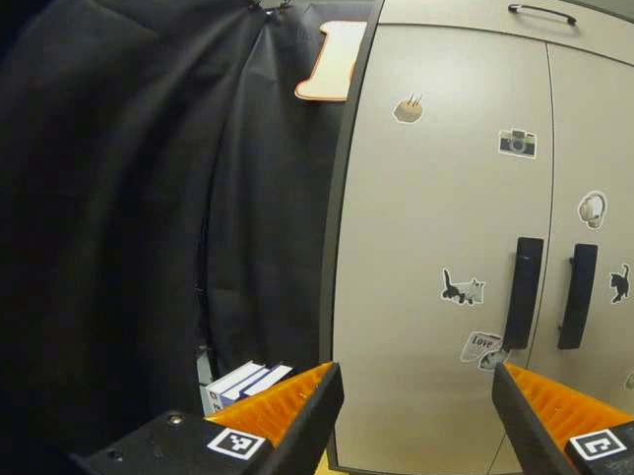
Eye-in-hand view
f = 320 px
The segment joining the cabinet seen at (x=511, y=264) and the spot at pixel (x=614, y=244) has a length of 152mm.
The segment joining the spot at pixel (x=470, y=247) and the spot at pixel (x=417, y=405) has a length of 245mm.
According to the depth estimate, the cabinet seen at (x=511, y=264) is 303mm from the camera.
